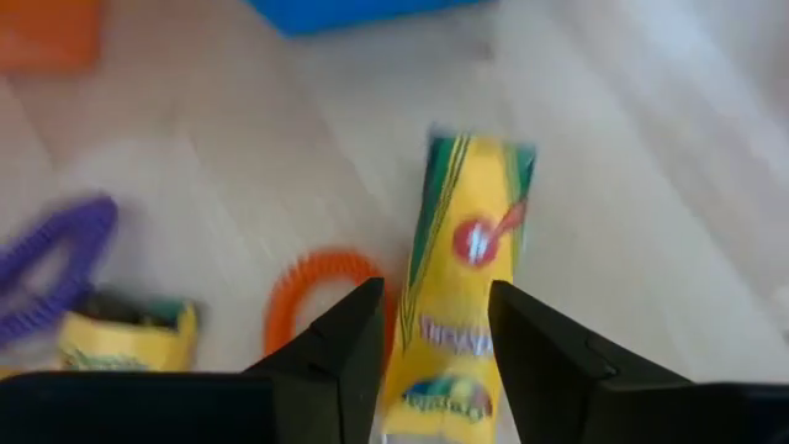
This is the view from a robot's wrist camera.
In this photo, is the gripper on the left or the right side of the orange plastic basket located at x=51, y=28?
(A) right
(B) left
A
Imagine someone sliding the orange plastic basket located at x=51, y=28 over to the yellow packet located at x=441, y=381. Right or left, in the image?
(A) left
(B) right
B
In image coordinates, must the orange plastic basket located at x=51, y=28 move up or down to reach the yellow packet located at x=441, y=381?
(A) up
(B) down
B
